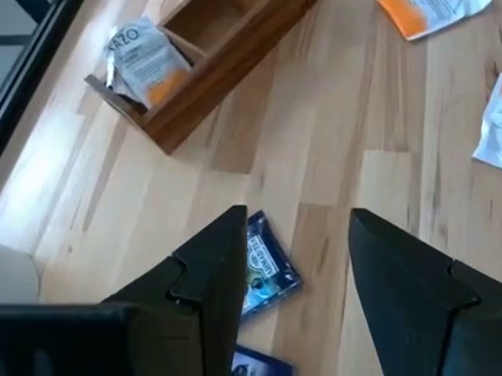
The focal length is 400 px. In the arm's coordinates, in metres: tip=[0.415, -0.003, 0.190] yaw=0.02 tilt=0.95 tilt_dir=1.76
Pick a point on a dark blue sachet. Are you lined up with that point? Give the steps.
Dark blue sachet: at (266, 265)
Where the gripper would land if lowered straight down: (349, 337)
Gap right in the image ≈ -0.054 m
Gap up in the image ≈ 0.049 m
Image right, in the arm's axes = (cos(yaw), sin(yaw)) = (cos(0.02), sin(0.02)) = (1.000, 0.020)
Image up, in the arm's axes = (-sin(yaw), cos(yaw)) = (-0.020, 1.000)
Move = gap right × image right + gap up × image up = -0.054 × (1.000, 0.020) + 0.049 × (-0.020, 1.000) = (-0.055, 0.048) m
Goal = tip + move = (0.415, -0.003) + (-0.055, 0.048) = (0.360, 0.045) m
Distance to move = √((-0.055)² + 0.048²) = 0.073 m
Lined up (within 0.02 m)? 0.073 ≥ 0.02, so no
